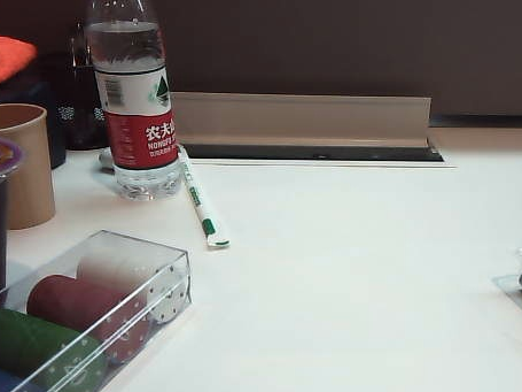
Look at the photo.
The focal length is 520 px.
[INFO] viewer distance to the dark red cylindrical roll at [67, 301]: 12.5 inches
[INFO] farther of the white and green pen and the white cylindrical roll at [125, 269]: the white and green pen
